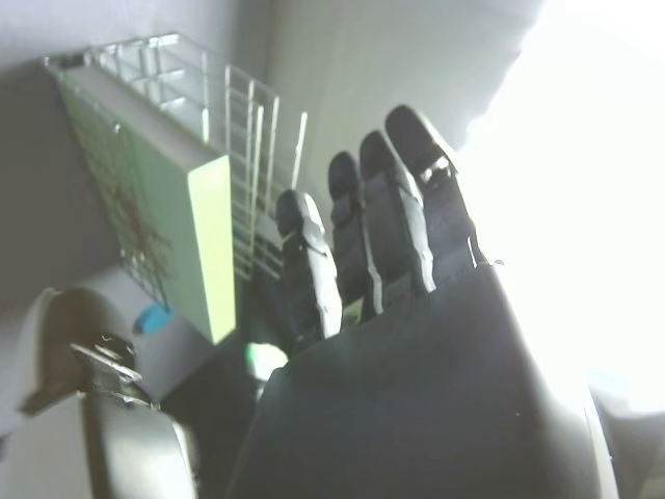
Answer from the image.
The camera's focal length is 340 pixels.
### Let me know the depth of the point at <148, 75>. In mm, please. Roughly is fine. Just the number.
290

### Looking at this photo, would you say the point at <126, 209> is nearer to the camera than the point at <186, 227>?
no

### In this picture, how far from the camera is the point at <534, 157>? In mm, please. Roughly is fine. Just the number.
383

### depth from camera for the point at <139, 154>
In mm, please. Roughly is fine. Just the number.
213

